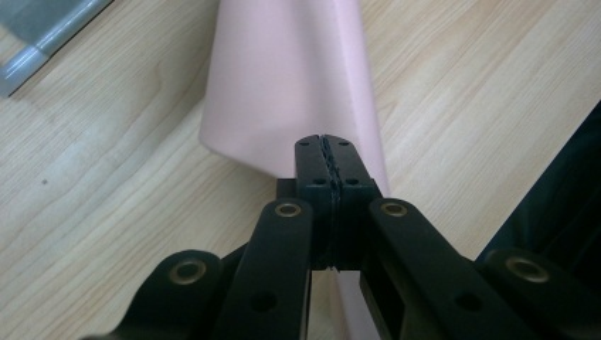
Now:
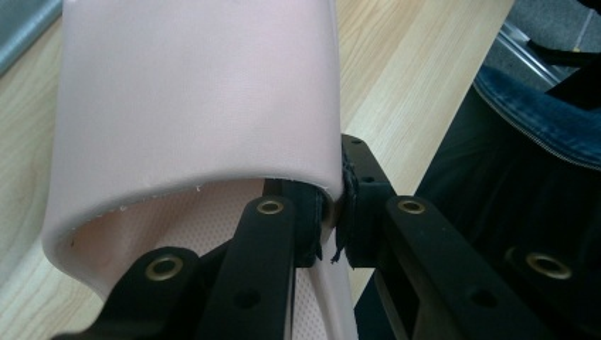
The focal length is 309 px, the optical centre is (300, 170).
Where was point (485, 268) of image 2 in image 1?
on the gripper
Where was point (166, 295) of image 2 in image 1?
on the gripper
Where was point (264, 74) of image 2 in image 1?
out of view
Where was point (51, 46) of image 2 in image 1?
out of view
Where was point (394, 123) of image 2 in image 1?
[567, 50]
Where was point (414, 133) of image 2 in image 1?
[587, 65]
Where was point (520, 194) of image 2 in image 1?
out of view
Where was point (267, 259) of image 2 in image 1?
on the gripper
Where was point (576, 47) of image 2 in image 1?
out of view
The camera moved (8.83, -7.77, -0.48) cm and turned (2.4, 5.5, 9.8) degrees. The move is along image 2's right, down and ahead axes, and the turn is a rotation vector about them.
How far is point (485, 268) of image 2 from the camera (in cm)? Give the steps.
Match in image 1: it moves with the camera, so can't triangulate
Depth ≈ 5.8 cm
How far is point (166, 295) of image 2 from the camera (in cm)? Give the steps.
Match in image 1: it moves with the camera, so can't triangulate
Depth ≈ 5.4 cm
